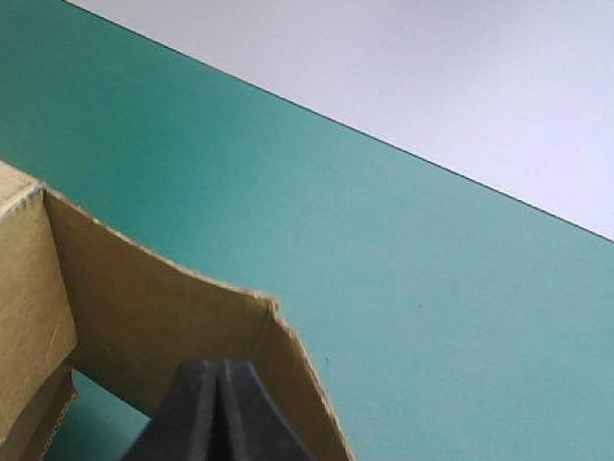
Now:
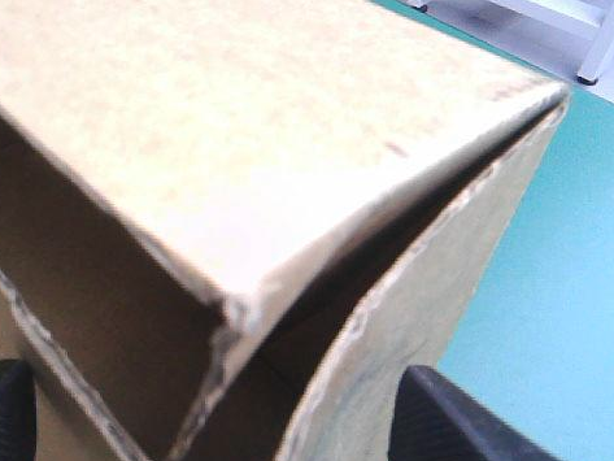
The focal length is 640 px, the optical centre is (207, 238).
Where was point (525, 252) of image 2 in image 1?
[184, 218]
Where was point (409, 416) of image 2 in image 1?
on the gripper
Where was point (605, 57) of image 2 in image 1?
out of view
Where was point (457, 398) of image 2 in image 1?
on the gripper
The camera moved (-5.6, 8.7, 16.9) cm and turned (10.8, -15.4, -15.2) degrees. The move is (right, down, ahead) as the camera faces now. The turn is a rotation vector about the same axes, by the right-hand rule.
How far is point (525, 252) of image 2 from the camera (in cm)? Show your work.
In image 1: (184, 218)
Lens distortion: small
With the camera's turn undone = (184, 218) rotated by (-10.8, 15.4, 15.2) degrees = (348, 358)
Shift in x = 348 − 525 = -177 px
Pixels from centre = 348 − 207 = 141 px
Depth = (focal length × move right − pixels from centre × move ahead) ÷ shift = (640 × (-5.6) − 141 × 16.9) ÷ (-177) = (-3584 − 2382.9) ÷ (-177) = -5966.9 ÷ (-177) = 33.7 cm
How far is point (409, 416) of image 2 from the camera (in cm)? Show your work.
In image 1: it moves with the camera, so can't triangulate
Depth by eye ≈ 11.1 cm
